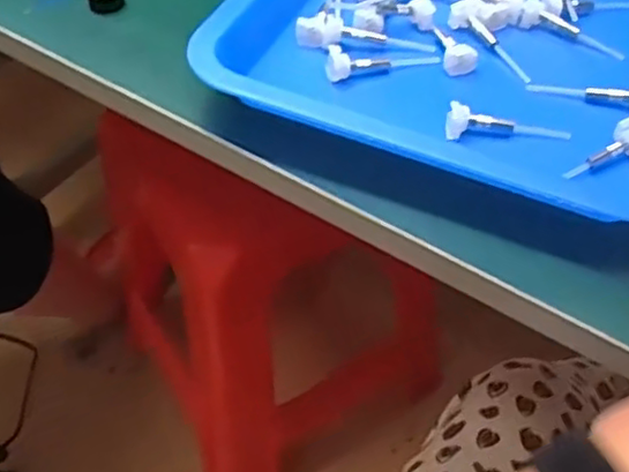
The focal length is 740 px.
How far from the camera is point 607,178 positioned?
1.200ft

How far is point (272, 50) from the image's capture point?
42.0cm

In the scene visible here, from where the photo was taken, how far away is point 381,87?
0.41 meters

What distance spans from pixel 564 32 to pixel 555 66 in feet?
0.07

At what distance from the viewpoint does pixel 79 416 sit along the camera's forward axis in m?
1.03

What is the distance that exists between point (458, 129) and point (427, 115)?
24 millimetres

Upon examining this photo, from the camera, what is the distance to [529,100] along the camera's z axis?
406mm

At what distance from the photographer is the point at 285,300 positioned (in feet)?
3.38

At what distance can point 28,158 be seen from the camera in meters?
1.09

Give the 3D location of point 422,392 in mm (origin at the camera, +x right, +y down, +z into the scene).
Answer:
(143, 203, 959)

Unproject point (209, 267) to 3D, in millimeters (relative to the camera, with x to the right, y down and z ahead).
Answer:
(-93, 27, 685)

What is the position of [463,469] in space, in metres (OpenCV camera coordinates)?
(0.105, 0.162, 0.515)

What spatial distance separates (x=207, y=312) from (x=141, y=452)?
409 mm

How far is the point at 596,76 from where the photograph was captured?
438 mm

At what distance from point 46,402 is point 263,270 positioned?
19.05 inches

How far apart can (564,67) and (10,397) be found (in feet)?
2.79

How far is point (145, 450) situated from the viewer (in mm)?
1034

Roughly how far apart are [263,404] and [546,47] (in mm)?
545
